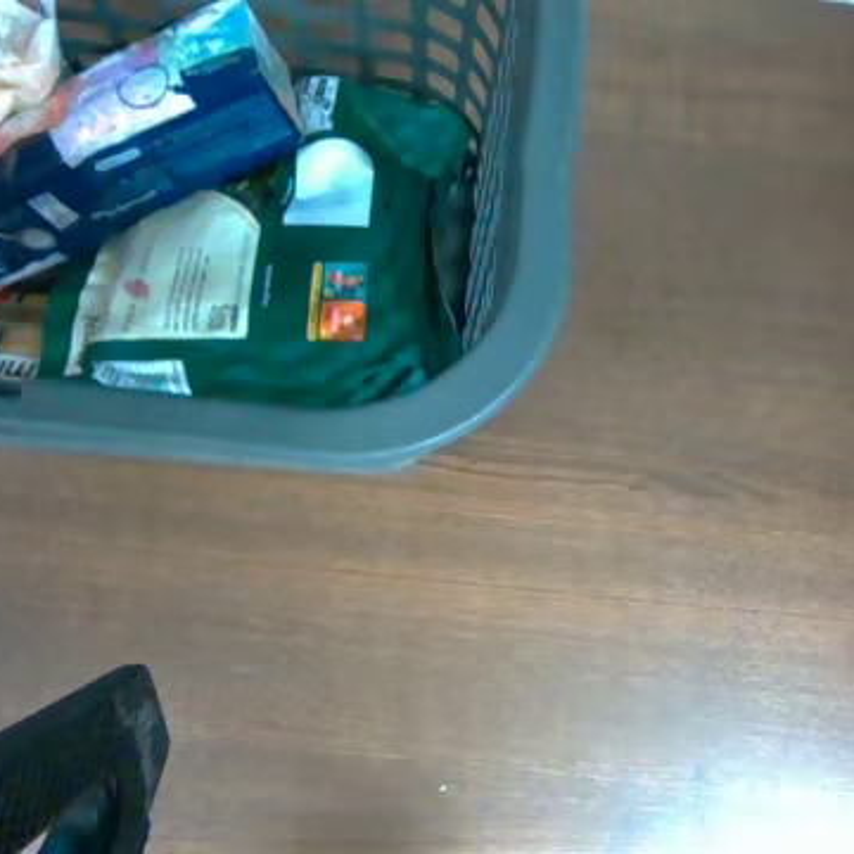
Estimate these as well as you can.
Counting only the direction the gripper points, the teal packet at (259, 297) is ahead of the jaw tips by 311 mm.
To line up with the teal packet at (259, 297), the gripper must shift left.
